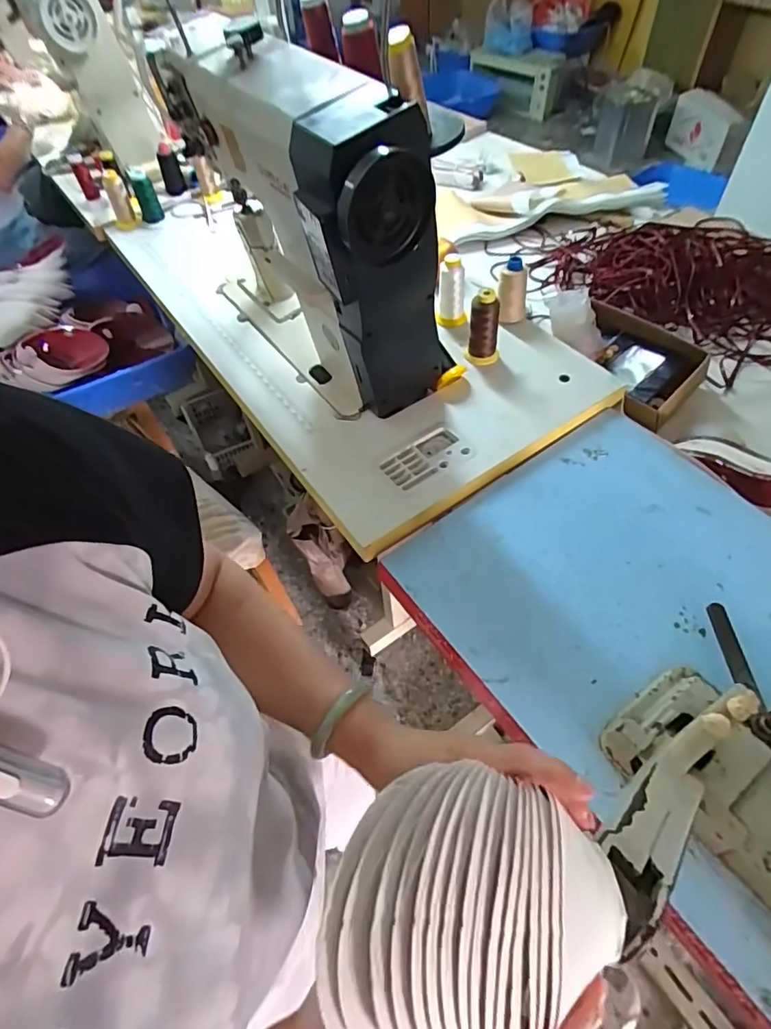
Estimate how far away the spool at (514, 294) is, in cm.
98.3
